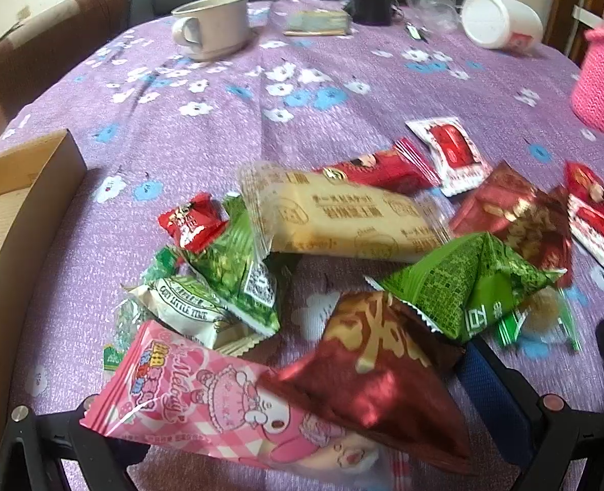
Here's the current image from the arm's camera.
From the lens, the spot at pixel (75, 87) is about thirty centimetres away.
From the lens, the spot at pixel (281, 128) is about nineteen centimetres away.
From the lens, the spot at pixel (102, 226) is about fifteen centimetres away.
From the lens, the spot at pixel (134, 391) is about six centimetres away.
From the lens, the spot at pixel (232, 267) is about ten centimetres away.
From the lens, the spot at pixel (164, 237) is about fifteen centimetres away.
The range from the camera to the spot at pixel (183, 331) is ten centimetres.
